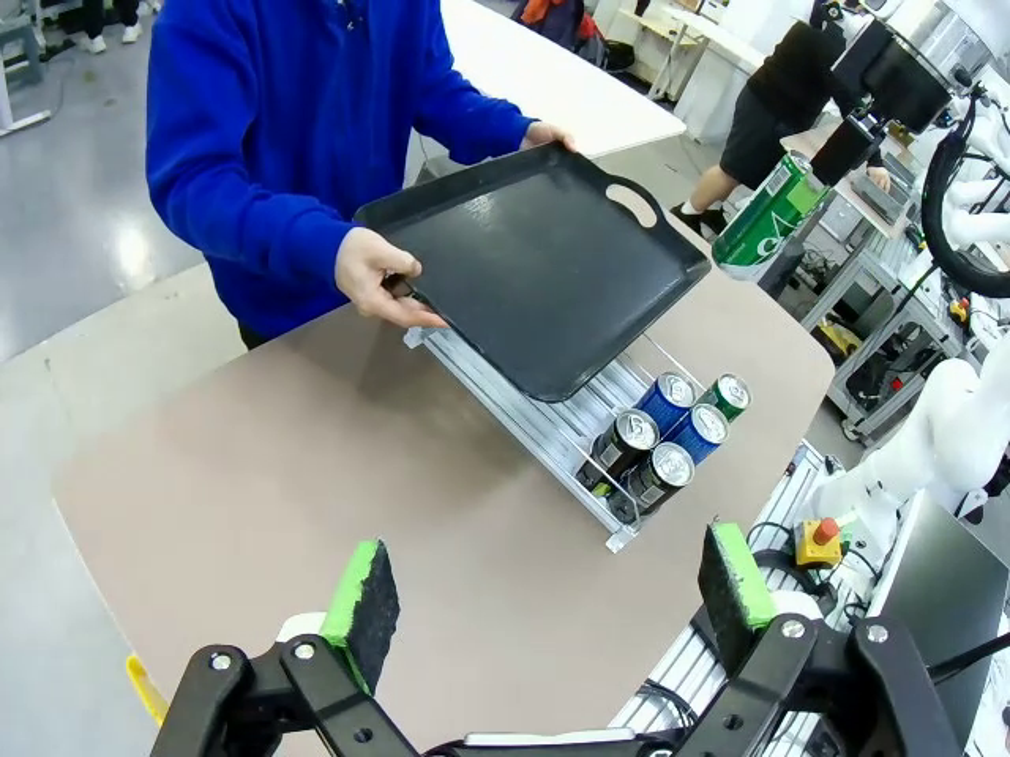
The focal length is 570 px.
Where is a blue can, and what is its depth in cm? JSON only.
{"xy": [703, 432], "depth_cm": 60.7}
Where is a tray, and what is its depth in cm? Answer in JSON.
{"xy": [545, 272], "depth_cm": 62.9}
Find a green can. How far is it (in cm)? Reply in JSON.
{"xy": [731, 393], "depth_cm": 65.6}
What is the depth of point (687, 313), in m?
0.96
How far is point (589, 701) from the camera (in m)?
0.54
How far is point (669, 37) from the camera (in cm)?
331.9
